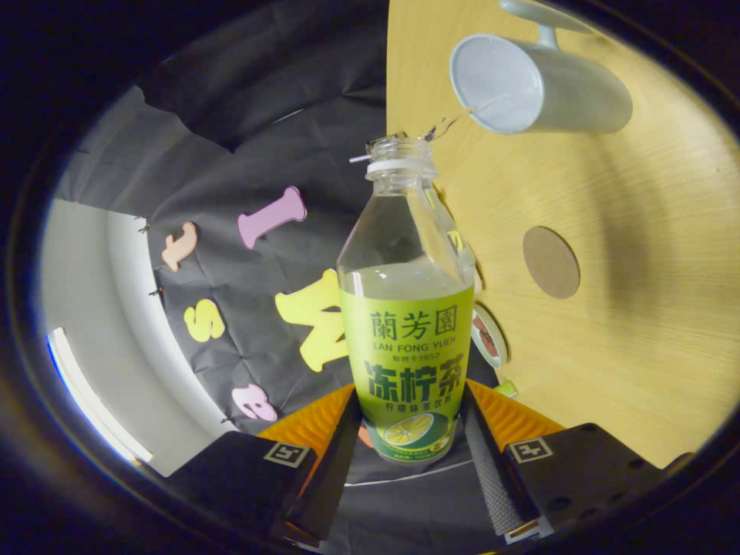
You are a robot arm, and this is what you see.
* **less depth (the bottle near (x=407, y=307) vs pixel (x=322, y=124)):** The bottle near (x=407, y=307)
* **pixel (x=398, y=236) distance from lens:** 4 inches
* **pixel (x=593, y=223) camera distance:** 6 inches
